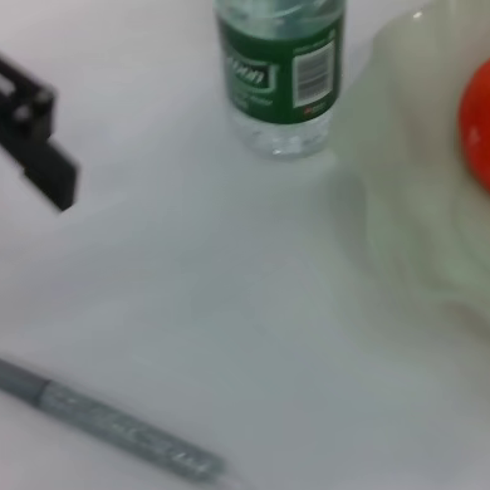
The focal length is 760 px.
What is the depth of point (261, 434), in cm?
32.8
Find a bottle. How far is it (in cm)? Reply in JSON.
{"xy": [283, 42], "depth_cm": 33.1}
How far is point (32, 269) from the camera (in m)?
0.37
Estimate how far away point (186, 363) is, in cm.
34.4
